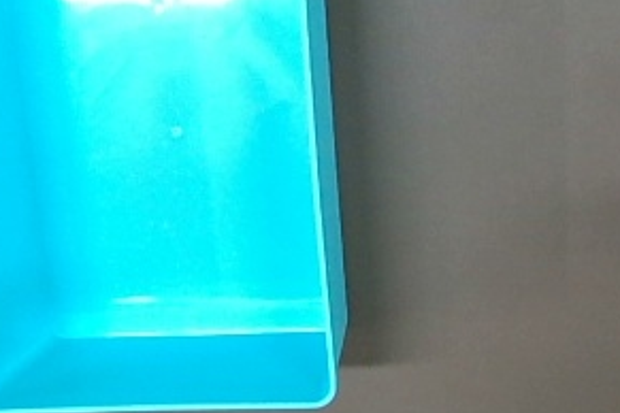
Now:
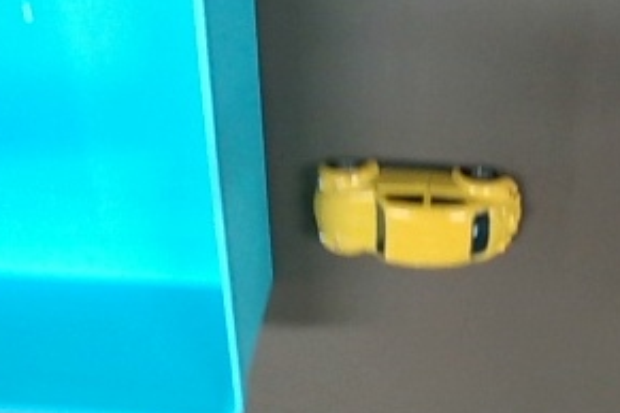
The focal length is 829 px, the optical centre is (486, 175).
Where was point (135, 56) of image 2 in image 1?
[248, 162]
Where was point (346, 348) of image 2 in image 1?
[389, 390]
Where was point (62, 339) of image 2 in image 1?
[183, 367]
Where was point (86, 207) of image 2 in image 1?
[202, 277]
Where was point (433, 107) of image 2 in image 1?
[453, 192]
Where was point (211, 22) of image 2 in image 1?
[316, 114]
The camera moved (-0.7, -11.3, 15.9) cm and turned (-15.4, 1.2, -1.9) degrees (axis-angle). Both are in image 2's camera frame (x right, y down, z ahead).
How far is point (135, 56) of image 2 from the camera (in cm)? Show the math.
Same point in image 1: (248, 162)
Lens distortion: small
Corrected for the turn = (248, 162) rotated by (15.4, -1.2, 1.9) degrees = (223, -77)
Shift in y = -77 - 56 = -133 px
Pixels from centre = -77 - 175 = -252 px
Depth = (focal length * move down - pixels from centre * move ahead) / shift = (829 * (-11.3) - (-252) * 15.9) / (-133) = (-9367.7 - (-4006.8)) / (-133) = -5360.9 / (-133) = 40.3 cm
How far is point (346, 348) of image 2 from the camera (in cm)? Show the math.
Same point in image 1: (389, 390)
Lens distortion: small
Corrected for the turn = (389, 390) rotated by (15.4, -1.2, 1.9) degrees = (371, 159)
Shift in y = 159 - 348 = -189 px
Pixels from centre = 159 - 175 = -16 px
Depth = (focal length * move down - pixels from centre * move ahead) / shift = (829 * (-11.3) - (-16) * 15.9) / (-189) = (-9367.7 - (-254.4)) / (-189) = -9113.3 / (-189) = 48.2 cm
